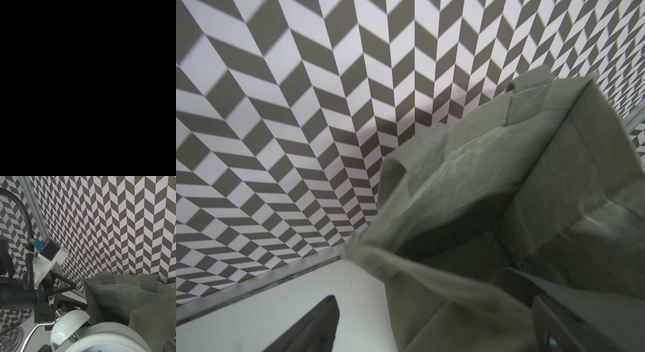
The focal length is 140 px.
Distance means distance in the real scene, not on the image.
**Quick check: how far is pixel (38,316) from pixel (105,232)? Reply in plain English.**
approx 0.294 meters

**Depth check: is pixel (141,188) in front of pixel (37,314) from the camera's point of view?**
No

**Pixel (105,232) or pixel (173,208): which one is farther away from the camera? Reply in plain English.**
The more distant is pixel (105,232).

